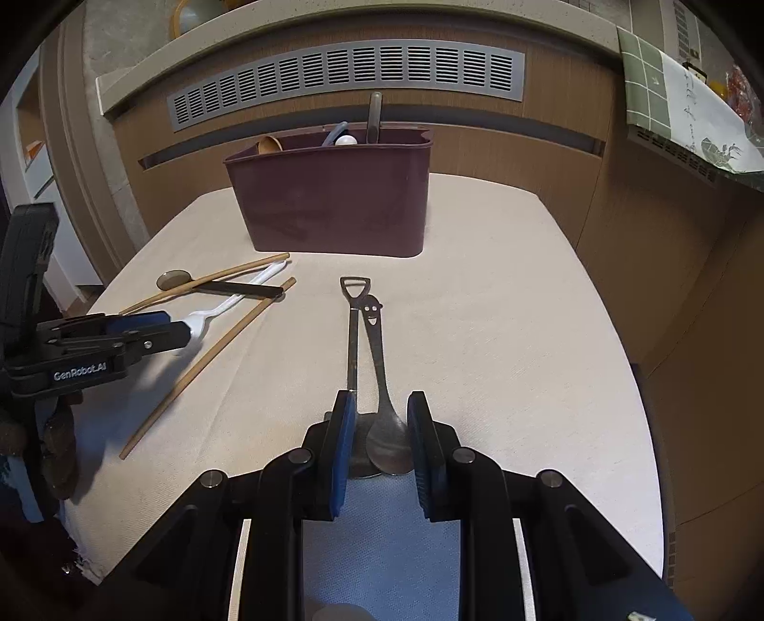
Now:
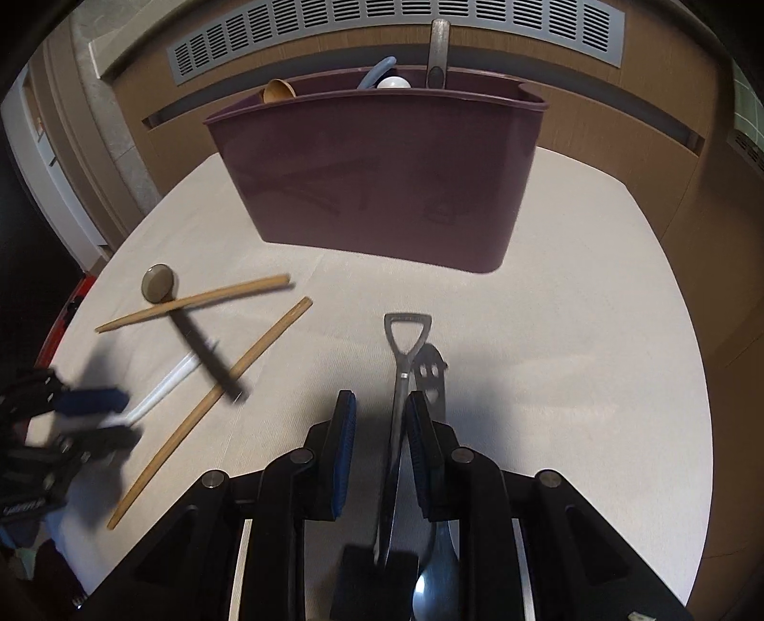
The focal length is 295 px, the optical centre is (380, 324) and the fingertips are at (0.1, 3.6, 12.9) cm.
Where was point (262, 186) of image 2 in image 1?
[261, 211]
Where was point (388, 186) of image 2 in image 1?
[343, 205]
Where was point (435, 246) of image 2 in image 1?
[373, 242]
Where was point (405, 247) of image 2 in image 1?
[355, 246]
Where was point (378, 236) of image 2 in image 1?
[337, 239]
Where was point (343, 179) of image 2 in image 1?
[314, 203]
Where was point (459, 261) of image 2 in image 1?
[390, 251]
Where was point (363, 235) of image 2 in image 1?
[327, 241]
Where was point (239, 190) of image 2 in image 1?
[244, 214]
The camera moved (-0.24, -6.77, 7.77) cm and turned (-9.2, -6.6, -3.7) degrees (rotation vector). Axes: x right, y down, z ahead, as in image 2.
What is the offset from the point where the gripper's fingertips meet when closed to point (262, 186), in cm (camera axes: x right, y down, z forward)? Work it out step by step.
In image 1: (261, 211)
Lens distortion: too large to triangulate
Depth by eye ≈ 15.7 cm
Right of the camera ≈ -7.3 cm
Down from the camera ≈ -8.5 cm
Offset = (right, down, depth) − fingertips = (-7.3, -8.5, 15.7) − (0.1, 3.6, 12.9) = (-7.4, -12.1, 2.8) cm
Would the fingertips close on that exact spot? no
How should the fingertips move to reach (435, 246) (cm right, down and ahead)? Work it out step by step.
In image 1: (373, 242)
Lens distortion: small
Without the rotation = (373, 242) rotated by (9.2, 6.6, 3.7) degrees = (415, 188)
Disparity in y = 188 − 246 = -58 px
Pixels from centre = 188 − 324 = -136 px
Depth = (focal length × move down − pixels from centre × move ahead) / disparity = (295 × (-6.77) − (-136) × 7.77) / (-58) = (-1997.15 − (-1056.72)) / (-58) = -940.43 / (-58) = 16.2 cm
Right of the camera ≈ 3.2 cm
Down from the camera ≈ -4.5 cm
Offset = (right, down, depth) − fingertips = (3.2, -4.5, 16.2) − (0.1, 3.6, 12.9) = (3.1, -8.1, 3.3) cm
Would the fingertips close on that exact spot? no
